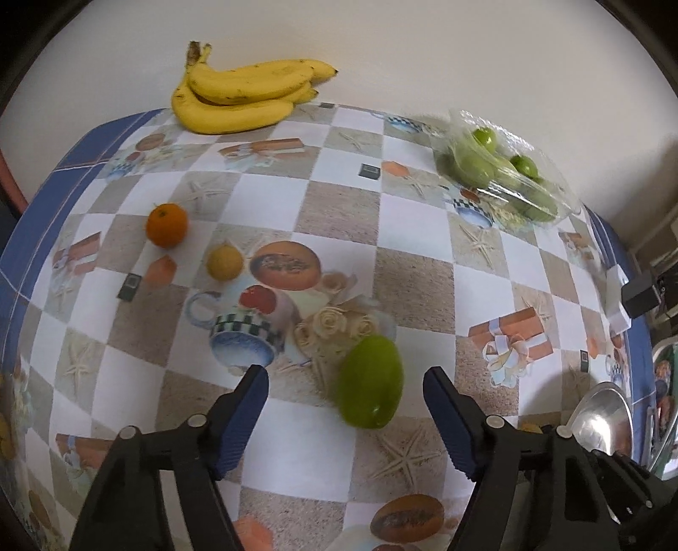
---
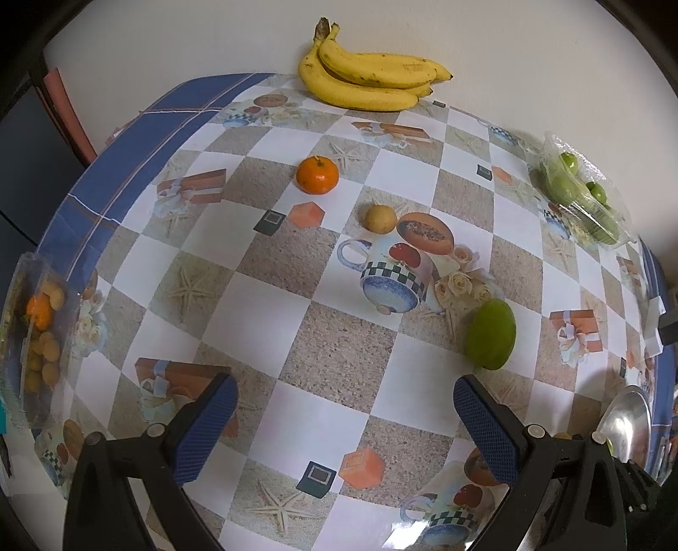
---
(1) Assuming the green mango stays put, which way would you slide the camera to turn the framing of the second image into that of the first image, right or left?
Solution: right
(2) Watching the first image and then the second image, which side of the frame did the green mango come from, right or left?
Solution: left
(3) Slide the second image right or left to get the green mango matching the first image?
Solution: left
